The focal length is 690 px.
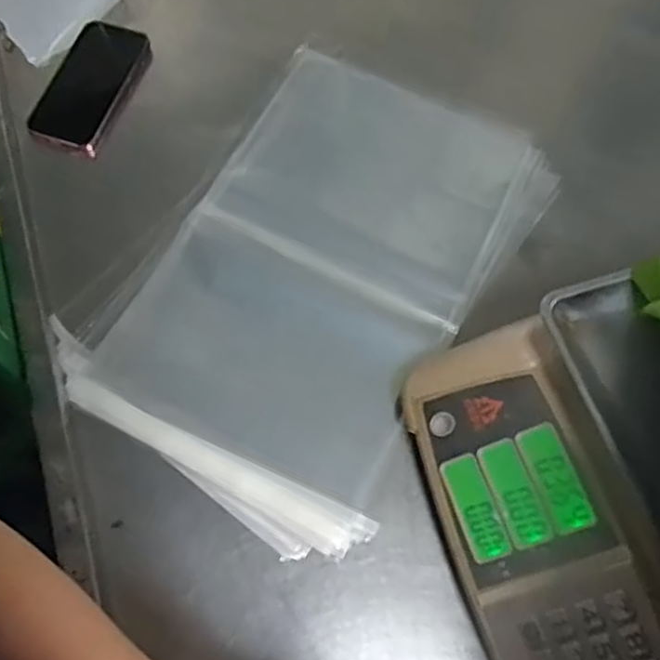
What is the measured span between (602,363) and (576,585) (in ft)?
0.48

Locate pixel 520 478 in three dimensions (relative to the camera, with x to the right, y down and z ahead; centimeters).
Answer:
(13.5, 10.5, 50.1)

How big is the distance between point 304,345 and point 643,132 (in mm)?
434

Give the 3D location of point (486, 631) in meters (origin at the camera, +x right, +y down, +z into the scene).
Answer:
(0.108, 0.208, 0.491)

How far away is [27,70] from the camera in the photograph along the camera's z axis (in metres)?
0.68

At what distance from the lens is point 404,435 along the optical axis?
1.838ft

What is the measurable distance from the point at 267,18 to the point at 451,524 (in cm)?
53.8

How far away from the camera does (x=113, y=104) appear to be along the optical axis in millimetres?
674

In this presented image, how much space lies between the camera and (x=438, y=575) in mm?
523

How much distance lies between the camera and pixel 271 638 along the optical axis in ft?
1.65

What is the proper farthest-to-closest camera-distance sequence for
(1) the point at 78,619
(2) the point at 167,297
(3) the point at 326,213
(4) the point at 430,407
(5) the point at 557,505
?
(3) the point at 326,213 > (2) the point at 167,297 > (4) the point at 430,407 > (5) the point at 557,505 > (1) the point at 78,619

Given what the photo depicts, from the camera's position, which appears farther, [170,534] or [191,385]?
[191,385]

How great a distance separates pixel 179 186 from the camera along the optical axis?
0.63 meters

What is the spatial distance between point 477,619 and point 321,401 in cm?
19.7

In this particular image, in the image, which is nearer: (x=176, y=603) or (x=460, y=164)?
(x=176, y=603)

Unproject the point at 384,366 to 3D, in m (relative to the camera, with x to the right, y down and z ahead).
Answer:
(0.045, 0.030, 0.583)

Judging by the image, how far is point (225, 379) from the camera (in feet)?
1.89

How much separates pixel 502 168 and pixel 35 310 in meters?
0.47

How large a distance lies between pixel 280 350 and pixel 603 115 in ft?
1.44

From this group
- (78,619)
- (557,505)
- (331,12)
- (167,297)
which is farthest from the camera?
(331,12)

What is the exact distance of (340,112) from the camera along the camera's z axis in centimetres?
70.3

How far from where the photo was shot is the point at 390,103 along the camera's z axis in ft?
2.37

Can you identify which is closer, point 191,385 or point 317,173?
point 191,385
